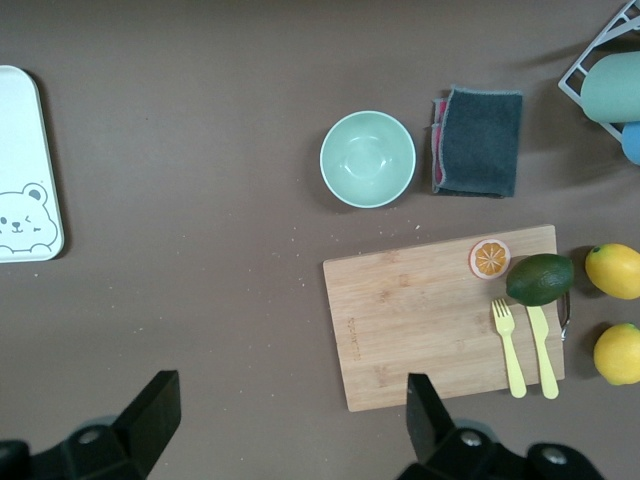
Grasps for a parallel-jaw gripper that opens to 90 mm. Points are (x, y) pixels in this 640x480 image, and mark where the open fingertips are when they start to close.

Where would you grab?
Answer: [[533, 246], [541, 307]]

